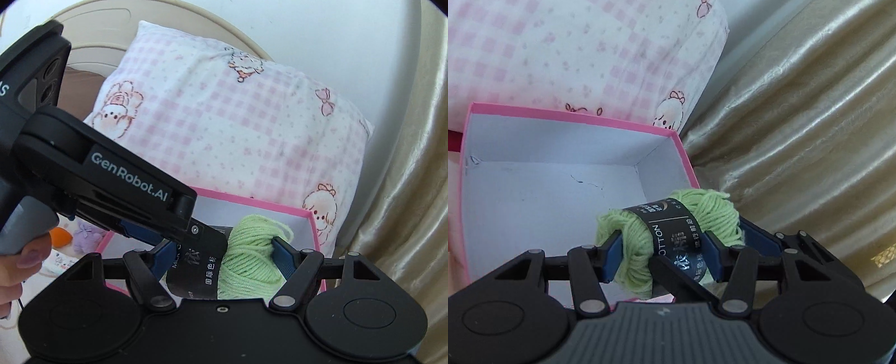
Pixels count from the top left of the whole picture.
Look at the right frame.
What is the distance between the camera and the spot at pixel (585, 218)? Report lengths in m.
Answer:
0.317m
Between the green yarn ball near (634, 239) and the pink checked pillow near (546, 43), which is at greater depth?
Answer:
the pink checked pillow
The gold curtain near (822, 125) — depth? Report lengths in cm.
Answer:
48.7cm
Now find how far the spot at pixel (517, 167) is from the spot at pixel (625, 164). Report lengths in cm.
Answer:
18.2cm
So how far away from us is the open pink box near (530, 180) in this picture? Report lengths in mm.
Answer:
283mm
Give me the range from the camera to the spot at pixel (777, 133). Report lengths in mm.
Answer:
544mm
